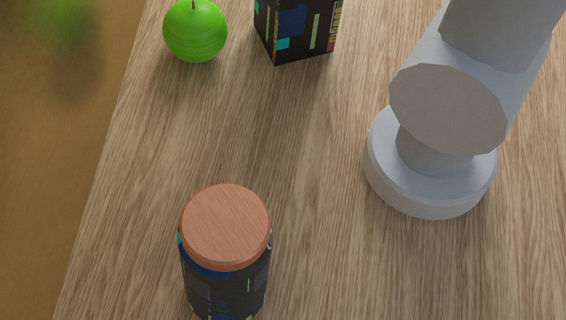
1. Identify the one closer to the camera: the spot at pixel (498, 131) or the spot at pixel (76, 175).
spot at pixel (498, 131)
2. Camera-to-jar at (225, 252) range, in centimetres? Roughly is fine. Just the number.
43
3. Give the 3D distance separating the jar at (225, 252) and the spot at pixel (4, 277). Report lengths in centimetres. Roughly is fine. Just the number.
15
